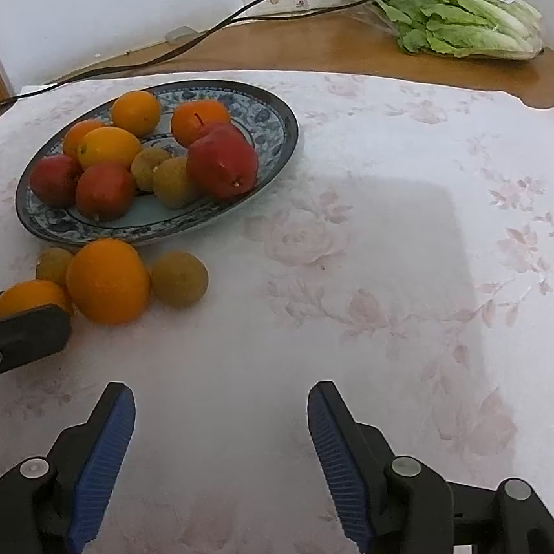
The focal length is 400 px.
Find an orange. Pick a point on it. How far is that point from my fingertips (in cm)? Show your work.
Where the fingertips would meet: at (225, 399), depth ≈ 12.9 cm
Orange: at (109, 281), depth ≈ 14.9 cm
Forward = object depth - fingertip depth = 14.9 - 12.9 = 2.0 cm
Right of the fingertips ≈ -4.4 cm
Down from the fingertips ≈ -4.0 cm
Straight-line distance = √(forward² + right² + down²) = √(2.0² + (-4.4)² + (-4.0)²) = 6.3 cm
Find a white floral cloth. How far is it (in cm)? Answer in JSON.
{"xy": [454, 255], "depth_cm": 16.0}
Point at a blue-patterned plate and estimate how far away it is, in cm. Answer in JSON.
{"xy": [260, 114], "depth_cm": 24.0}
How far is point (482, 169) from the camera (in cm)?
19.1
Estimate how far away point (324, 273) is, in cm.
16.7
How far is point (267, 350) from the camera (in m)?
0.150
